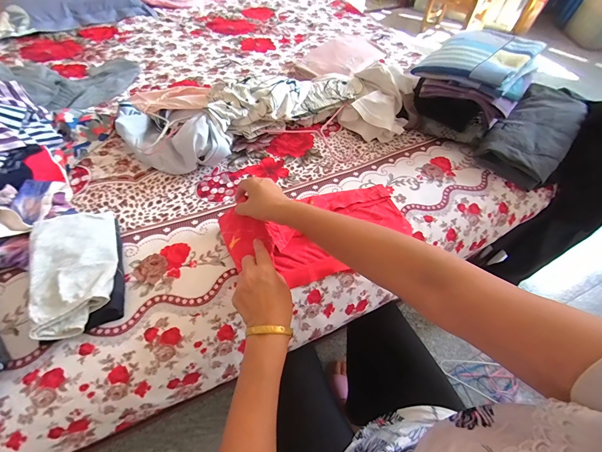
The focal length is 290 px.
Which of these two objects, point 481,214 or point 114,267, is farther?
point 481,214

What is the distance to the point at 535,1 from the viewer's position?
1.764 meters

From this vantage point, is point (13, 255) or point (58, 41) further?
point (58, 41)

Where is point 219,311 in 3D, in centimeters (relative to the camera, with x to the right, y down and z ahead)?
(-12.2, 12.9, 43.7)

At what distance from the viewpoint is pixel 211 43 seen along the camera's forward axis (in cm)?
92.6

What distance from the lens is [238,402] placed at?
0.302m

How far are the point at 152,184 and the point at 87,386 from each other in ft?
1.155

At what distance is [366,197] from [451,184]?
7.53 inches

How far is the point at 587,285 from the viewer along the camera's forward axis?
100.2cm

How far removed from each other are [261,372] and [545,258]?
30.85 inches

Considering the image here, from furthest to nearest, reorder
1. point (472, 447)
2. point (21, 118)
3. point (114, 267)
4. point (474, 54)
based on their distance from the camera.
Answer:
point (474, 54) > point (21, 118) > point (114, 267) > point (472, 447)

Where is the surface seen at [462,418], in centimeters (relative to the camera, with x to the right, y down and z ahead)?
(15.8, 18.8, 28.5)

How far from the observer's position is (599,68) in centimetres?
171.2

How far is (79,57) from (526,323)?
1.175 meters

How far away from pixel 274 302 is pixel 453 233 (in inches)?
14.92

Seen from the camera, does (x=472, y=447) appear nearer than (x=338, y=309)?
Yes

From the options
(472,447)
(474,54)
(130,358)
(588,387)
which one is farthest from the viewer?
(474,54)

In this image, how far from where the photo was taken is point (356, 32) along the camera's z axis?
1023 millimetres

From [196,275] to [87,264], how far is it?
6.13 inches

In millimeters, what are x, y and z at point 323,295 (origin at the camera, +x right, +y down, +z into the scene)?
(36, 113, 477)

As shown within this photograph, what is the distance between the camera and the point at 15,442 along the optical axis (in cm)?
36.4

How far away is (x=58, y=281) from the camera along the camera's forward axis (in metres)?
0.411

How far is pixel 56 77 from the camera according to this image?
70.4cm
